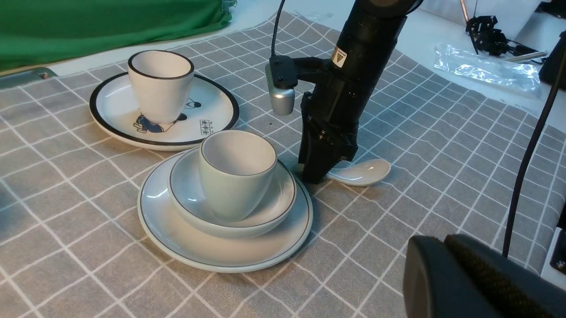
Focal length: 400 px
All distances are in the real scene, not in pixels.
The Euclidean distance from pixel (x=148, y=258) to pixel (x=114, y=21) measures 457 millimeters.
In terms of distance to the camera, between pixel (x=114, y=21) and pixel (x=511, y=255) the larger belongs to pixel (x=114, y=21).
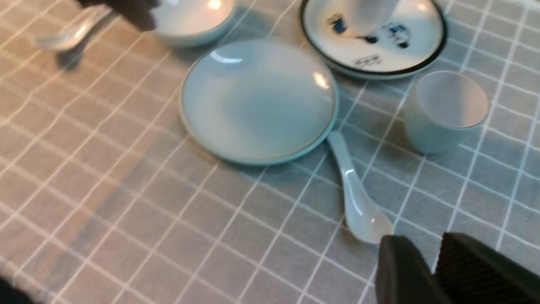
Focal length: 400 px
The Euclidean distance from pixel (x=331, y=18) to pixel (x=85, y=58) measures 326 millimeters.
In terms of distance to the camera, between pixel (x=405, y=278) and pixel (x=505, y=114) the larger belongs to pixel (x=505, y=114).
